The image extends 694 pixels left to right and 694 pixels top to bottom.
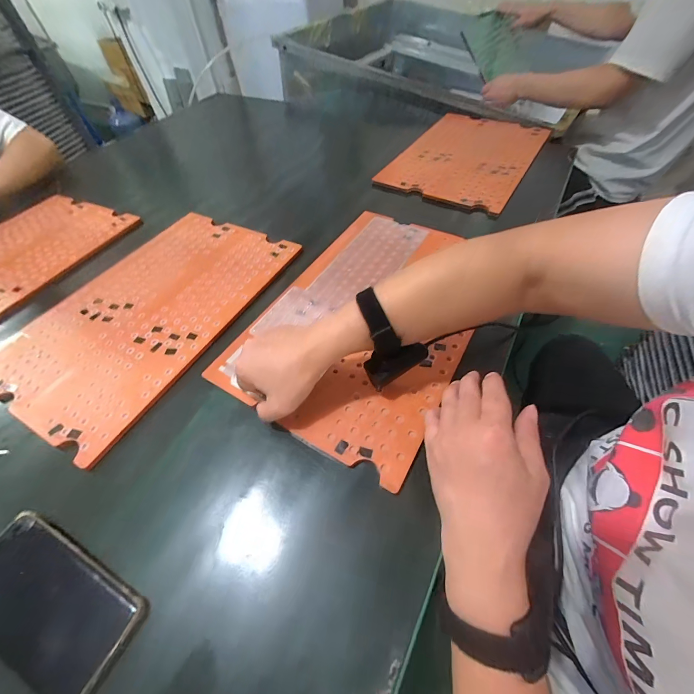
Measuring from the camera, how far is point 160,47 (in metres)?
1.486

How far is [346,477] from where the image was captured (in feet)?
1.202

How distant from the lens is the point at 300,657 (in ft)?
0.805

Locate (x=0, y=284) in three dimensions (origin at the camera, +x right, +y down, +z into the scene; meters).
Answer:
(-0.586, -0.106, 0.528)

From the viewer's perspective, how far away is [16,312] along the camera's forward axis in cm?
49.8

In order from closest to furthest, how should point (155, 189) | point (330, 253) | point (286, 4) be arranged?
point (330, 253), point (286, 4), point (155, 189)

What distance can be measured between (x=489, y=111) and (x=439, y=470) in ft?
2.970

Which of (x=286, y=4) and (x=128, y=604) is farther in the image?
(x=286, y=4)

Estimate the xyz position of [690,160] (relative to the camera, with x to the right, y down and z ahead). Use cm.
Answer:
(133.0, -72.3, 120.7)

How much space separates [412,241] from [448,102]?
1.782 feet

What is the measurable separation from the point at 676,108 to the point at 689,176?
844 millimetres

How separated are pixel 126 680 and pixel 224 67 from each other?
219.7cm

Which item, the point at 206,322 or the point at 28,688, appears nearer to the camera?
the point at 28,688

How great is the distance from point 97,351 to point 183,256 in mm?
214

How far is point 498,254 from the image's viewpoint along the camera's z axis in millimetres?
268

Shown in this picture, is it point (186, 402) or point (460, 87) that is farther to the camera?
point (460, 87)

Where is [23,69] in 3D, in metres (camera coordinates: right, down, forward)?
(-1.494, -1.280, 1.441)

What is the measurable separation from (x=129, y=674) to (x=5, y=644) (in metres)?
0.103

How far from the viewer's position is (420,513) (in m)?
0.356

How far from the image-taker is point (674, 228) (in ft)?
0.639

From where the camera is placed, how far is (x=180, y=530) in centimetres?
31.0

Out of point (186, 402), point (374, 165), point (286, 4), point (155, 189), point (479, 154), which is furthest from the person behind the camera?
point (155, 189)

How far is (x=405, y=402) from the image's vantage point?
36.5cm
